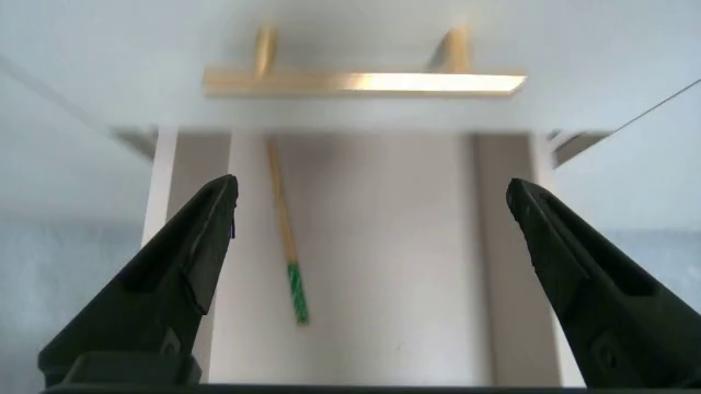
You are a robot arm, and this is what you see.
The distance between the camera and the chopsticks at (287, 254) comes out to 17 inches.
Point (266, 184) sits 18 inches from the camera.
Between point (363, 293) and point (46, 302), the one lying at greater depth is point (46, 302).
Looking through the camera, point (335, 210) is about 17 inches away.
